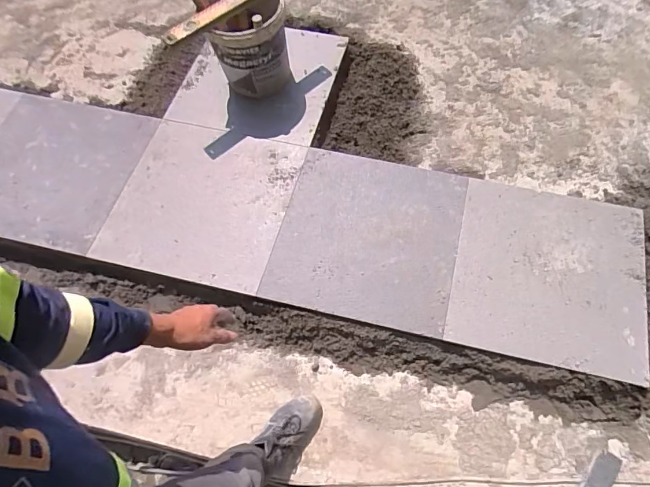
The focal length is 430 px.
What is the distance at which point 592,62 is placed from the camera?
1918 millimetres

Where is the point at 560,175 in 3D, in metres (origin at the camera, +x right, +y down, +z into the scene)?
(0.964, -0.278, 1.655)

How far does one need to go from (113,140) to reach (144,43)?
705 millimetres

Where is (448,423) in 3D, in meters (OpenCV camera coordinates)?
(0.382, 0.554, 1.276)

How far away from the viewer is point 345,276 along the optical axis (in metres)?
1.407

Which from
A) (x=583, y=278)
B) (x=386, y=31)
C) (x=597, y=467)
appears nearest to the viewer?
(x=597, y=467)

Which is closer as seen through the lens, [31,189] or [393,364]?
[393,364]

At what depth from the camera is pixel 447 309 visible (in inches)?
51.68

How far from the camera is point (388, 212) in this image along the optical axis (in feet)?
4.859

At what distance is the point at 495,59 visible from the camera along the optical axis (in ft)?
6.427

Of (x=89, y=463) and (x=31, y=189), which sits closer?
(x=89, y=463)

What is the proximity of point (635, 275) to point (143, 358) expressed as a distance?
1643 mm

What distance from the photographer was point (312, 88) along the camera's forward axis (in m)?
1.818

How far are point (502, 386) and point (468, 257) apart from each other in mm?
420

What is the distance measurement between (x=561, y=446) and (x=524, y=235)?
667 mm

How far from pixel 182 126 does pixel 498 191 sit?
50.24 inches

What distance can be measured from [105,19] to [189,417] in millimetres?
2128

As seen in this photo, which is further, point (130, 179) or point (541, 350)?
point (130, 179)

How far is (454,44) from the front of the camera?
6.590 ft

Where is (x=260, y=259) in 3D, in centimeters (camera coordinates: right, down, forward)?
(-21.1, 5.4, 145.9)

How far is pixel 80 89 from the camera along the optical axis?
2131 mm

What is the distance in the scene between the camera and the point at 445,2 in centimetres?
222.0

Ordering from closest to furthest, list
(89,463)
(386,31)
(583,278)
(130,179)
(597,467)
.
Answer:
(89,463) → (597,467) → (583,278) → (130,179) → (386,31)
